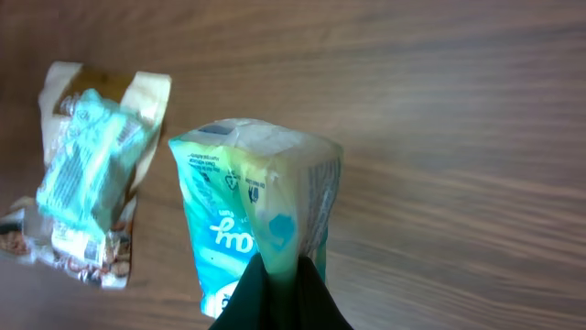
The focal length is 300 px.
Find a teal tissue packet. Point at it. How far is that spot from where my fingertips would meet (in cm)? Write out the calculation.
Where the fingertips would meet: at (289, 273), depth ≈ 9.5 cm
Teal tissue packet: at (82, 189), depth ≈ 27.1 cm
Forward = object depth - fingertip depth = 27.1 - 9.5 = 17.6 cm
Right of the fingertips ≈ -19.1 cm
Down from the fingertips ≈ -1.1 cm
Total distance = sqrt(forward^2 + right^2 + down^2) = sqrt(17.6^2 + (-19.1)^2 + (-1.1)^2) = 26.0 cm
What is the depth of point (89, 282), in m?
0.338
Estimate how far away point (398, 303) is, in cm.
24.0
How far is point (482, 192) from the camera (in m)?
0.222
